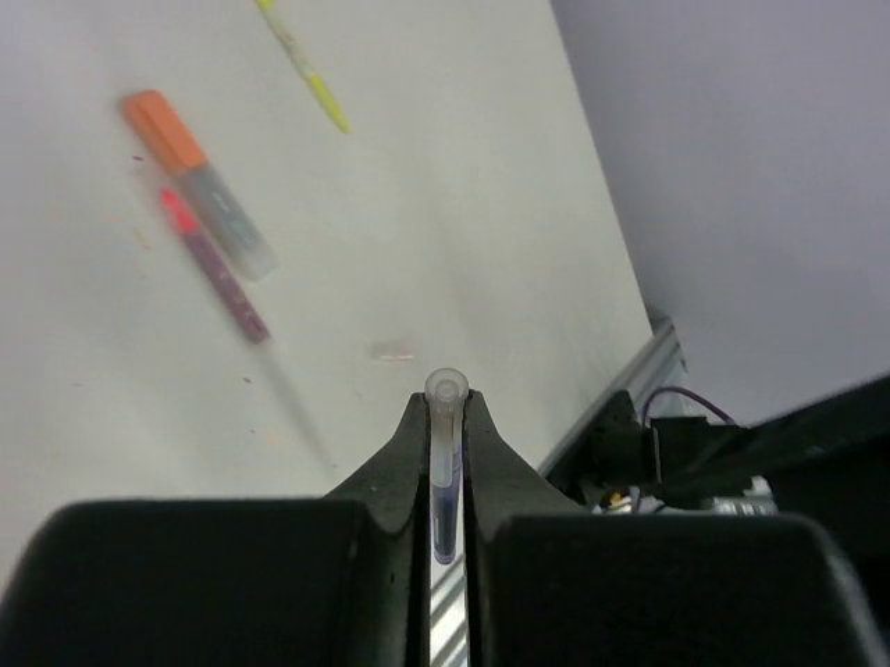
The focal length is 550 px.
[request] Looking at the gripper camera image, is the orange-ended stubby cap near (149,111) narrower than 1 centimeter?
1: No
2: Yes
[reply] 1
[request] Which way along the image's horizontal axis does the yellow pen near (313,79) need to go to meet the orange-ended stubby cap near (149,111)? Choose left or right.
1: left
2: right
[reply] 1
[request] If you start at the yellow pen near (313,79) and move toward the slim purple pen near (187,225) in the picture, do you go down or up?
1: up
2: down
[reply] 2
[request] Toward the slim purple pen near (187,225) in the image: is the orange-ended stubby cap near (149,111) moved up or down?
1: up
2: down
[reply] 2
